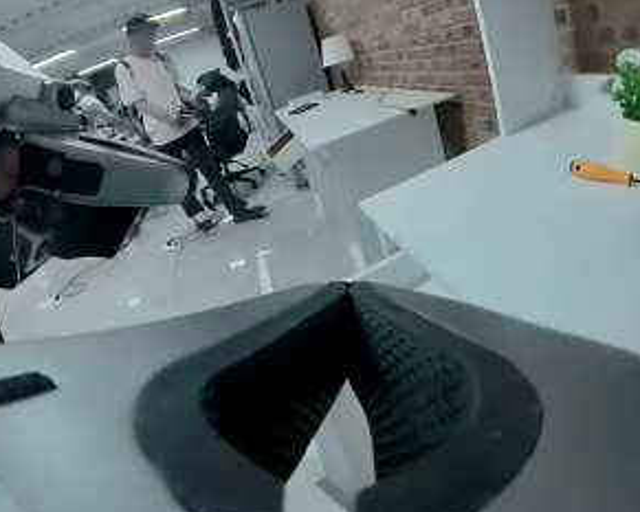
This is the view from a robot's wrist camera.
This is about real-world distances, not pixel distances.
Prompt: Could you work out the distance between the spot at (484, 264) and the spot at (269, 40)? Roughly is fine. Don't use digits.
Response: Two thousand four hundred forty-three millimetres.

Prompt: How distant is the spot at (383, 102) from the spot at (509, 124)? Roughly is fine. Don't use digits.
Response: Eight hundred fifty millimetres.

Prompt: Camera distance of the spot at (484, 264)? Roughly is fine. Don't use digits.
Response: Three hundred eighty-seven millimetres.

